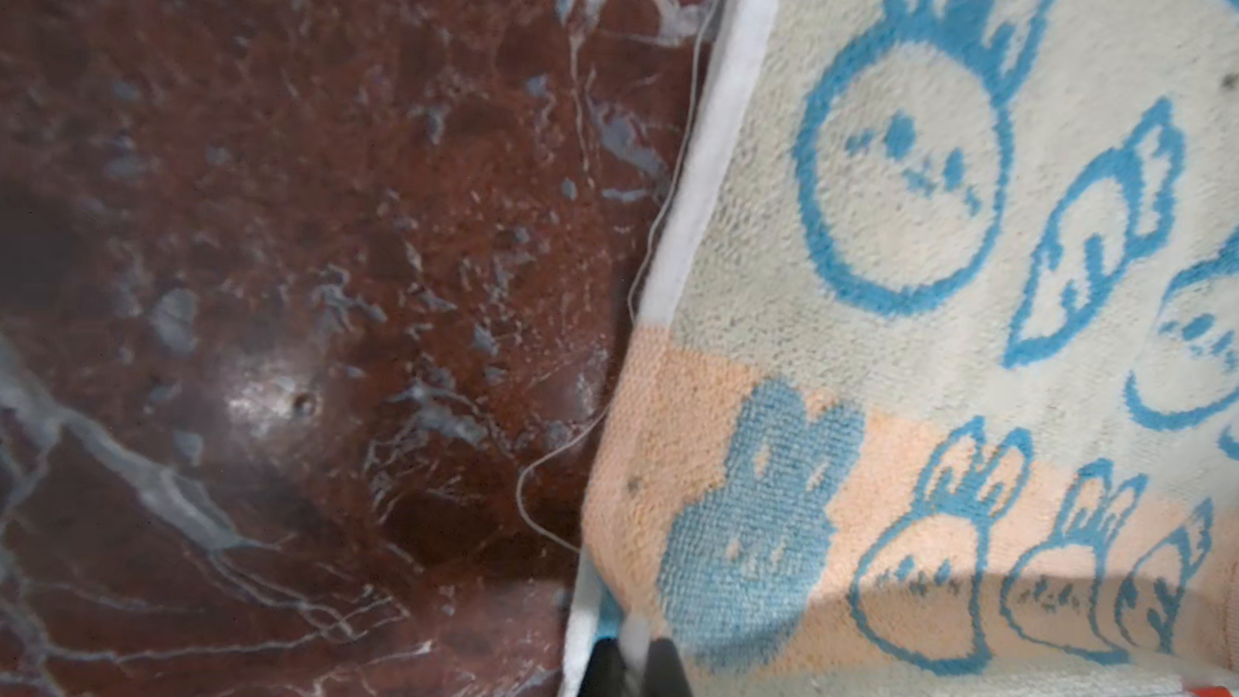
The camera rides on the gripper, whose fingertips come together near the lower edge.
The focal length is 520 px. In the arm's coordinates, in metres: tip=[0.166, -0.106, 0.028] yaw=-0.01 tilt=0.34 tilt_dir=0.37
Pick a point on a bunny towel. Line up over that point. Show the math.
Bunny towel: at (1005, 342)
Going straight down, the gripper lands at: (604, 598)
Gap right in the picture ≈ 0.092 m
Gap up in the picture ≈ 0.046 m
Picture right, in the arm's axes = (cos(yaw), sin(yaw)) = (cos(-0.01), sin(-0.01)) = (1.000, -0.010)
Picture up, in the arm's axes = (-sin(yaw), cos(yaw)) = (0.010, 1.000)
Move = gap right × picture right + gap up × picture up = 0.092 × (1.000, -0.010) + 0.046 × (0.010, 1.000) = (0.092, 0.045) m
New position = tip + move = (0.166, -0.106) + (0.092, 0.045) = (0.258, -0.061) m
Length of the move = √(0.092² + 0.045²) = 0.102 m
Lined up to begin with (within 0.02 m)? 0.102 ≥ 0.02, so no
